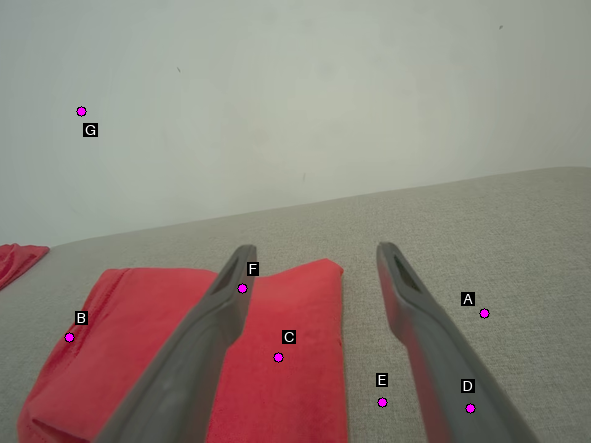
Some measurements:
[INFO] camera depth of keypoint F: 9 centimetres.
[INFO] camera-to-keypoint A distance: 20 centimetres.
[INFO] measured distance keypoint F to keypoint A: 20 centimetres.
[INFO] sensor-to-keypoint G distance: 68 centimetres.
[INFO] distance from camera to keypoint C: 19 centimetres.
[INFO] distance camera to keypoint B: 23 centimetres.
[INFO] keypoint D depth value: 5 centimetres.
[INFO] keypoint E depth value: 17 centimetres.
